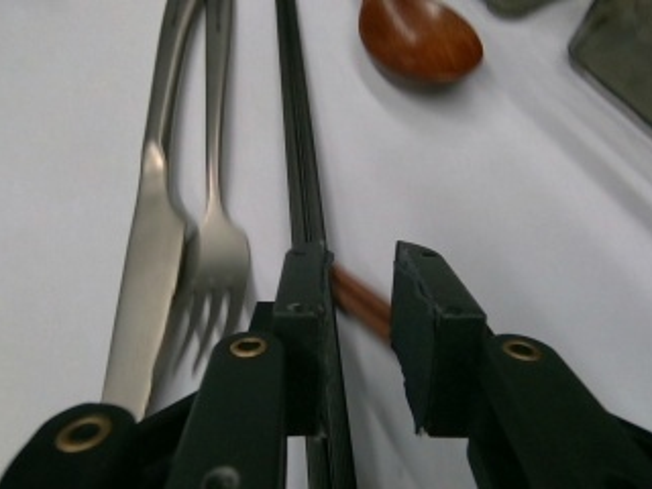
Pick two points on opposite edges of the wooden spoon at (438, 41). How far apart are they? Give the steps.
True size ≈ 4.4 cm
Endpoints: (363, 41), (479, 41)
Size in pixels = 479 - 363 = 116 px
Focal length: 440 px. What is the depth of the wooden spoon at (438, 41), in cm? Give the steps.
Depth = focal length · true size / size in pixels = 440 · 4.4 / 116 = 16.7 cm
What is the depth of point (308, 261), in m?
0.092
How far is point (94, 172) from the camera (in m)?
0.169
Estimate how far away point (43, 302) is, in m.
0.146
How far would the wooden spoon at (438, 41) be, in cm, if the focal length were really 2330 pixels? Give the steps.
Depth = focal length · true size / size in pixels = 2330 · 4.4 / 116 = 88.4 cm
